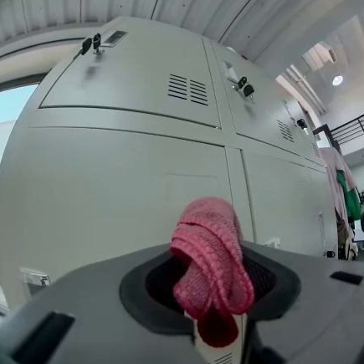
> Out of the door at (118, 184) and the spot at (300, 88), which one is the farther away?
spot at (300, 88)
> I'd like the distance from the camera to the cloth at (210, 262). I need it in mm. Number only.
64
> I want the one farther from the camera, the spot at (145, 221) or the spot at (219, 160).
spot at (219, 160)
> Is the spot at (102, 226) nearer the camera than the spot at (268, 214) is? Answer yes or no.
Yes.
